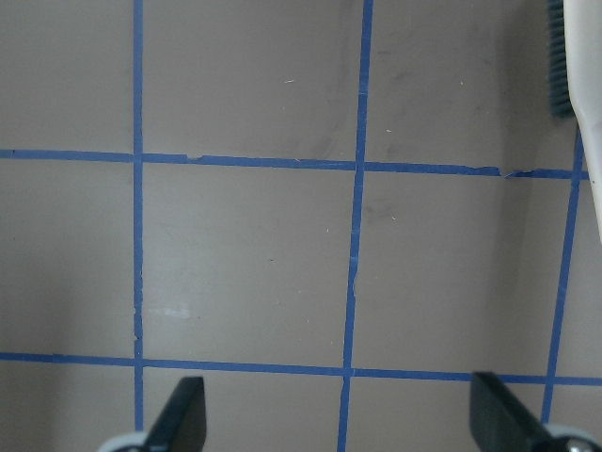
**Find the real distance, not the image one, between pixel (6, 295) and pixel (19, 72).**
25.0 cm.

**What is the distance between the camera and pixel (326, 24)?**
45.7 cm.

**Can you tell if pixel (6, 295) is more than 90 cm away from the camera? Answer yes or no.**
No.

**Let me know the depth of pixel (227, 50).**
46.2 cm.

**Say the depth of pixel (4, 75).**
46.9 cm.

**Depth reading at pixel (236, 43)?**
46.1 cm.

**Where along the depth axis is pixel (19, 72), counting from the camera?**
46.9 cm.

**Give me the direct distance from pixel (227, 50) to pixel (170, 171).**
14.3 cm.

